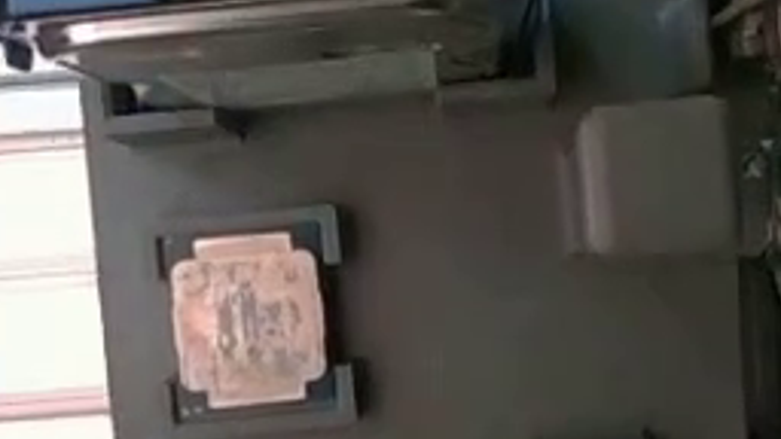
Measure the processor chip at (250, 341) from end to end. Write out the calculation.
True size ≈ 4.9 cm
Opposite edges: (241, 236), (256, 403)
Apparent size = √((256 - 241)² + (403 - 236)²) = 168 px
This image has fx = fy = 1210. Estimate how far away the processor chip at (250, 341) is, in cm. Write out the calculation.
Depth = focal length × true size / apparent size = 1210 × 4.9 / 168 = 35.3 cm
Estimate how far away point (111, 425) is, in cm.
36.6
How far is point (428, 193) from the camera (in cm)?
36.3
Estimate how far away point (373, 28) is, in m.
0.24
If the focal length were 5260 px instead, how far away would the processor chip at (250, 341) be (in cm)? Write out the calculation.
Depth = focal length × true size / apparent size = 5260 × 4.9 / 168 = 153.4 cm
